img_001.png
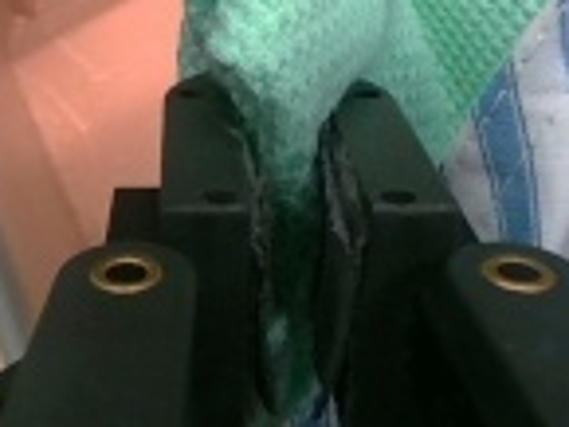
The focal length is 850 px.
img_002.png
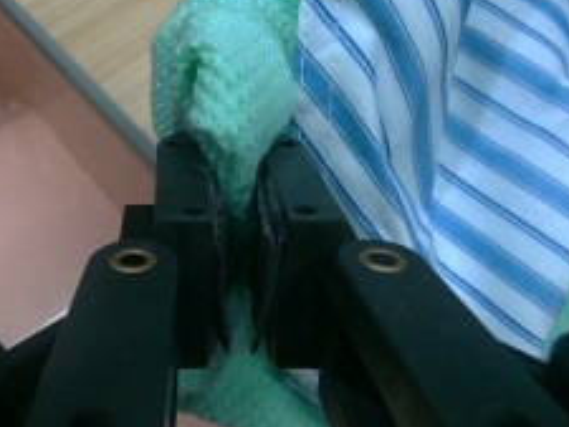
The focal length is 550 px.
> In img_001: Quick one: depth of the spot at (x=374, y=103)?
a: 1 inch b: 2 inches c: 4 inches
c
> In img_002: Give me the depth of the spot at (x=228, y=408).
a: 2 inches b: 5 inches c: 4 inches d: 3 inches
c
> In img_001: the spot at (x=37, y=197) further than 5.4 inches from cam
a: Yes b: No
a
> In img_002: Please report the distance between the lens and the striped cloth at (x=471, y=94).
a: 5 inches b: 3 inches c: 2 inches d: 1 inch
a
